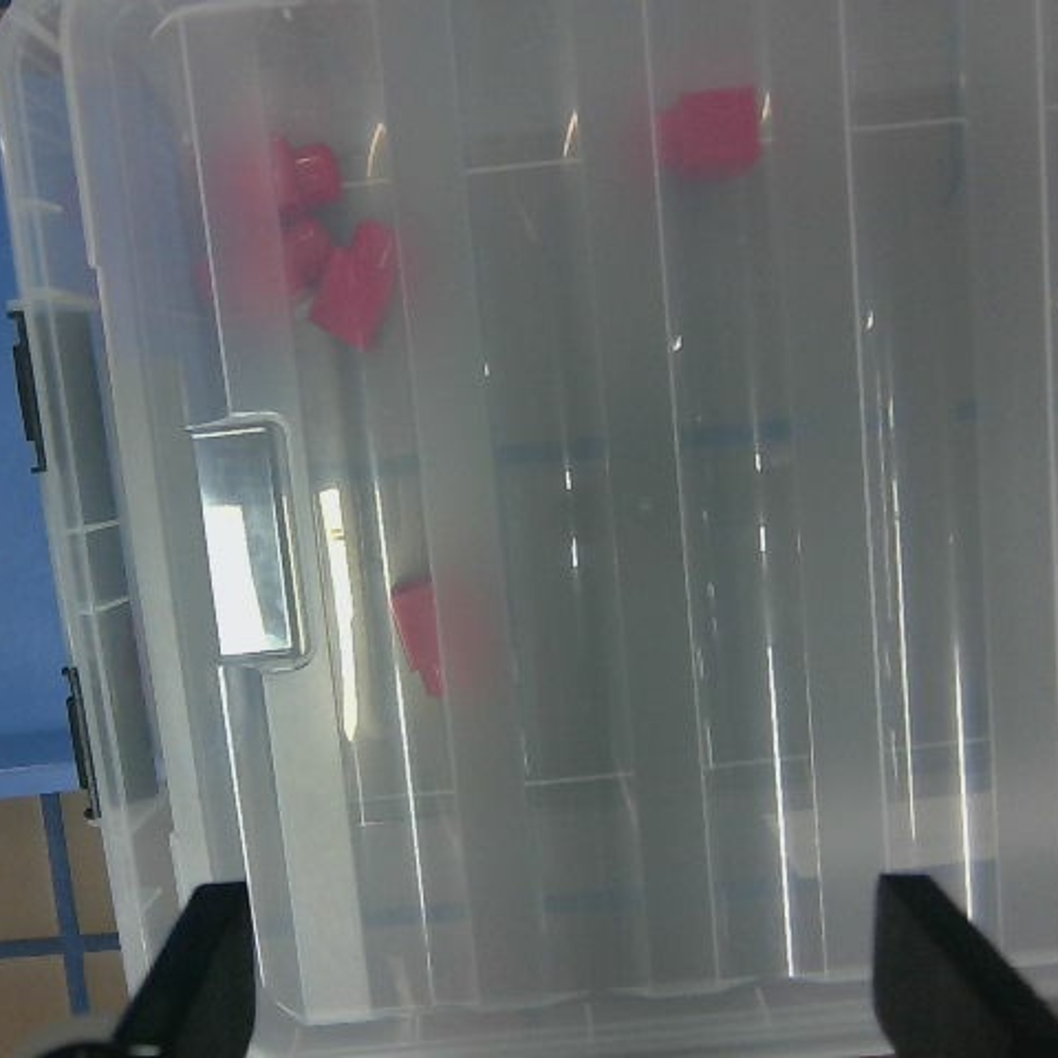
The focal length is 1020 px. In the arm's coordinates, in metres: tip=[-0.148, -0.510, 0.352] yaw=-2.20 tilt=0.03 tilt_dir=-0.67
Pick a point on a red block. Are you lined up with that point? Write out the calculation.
Red block: at (708, 131)
Spot straight below the gripper: (507, 590)
Gap right in the image ≈ 0.060 m
Gap up in the image ≈ 0.164 m
Image right, in the arm's axes = (cos(yaw), sin(yaw)) = (cos(-2.20), sin(-2.20)) = (-0.589, -0.808)
Image up, in the arm's axes = (-sin(yaw), cos(yaw)) = (0.808, -0.589)
Move = gap right · image right + gap up · image up = 0.060 · (-0.589, -0.808) + 0.164 · (0.808, -0.589) = (0.097, -0.145) m
Goal = tip + move = (-0.148, -0.510) + (0.097, -0.145) = (-0.051, -0.655) m
Distance to move = √(0.097² + (-0.145)²) = 0.174 m
Lined up (within 0.02 m)? 0.174 ≥ 0.02, so no
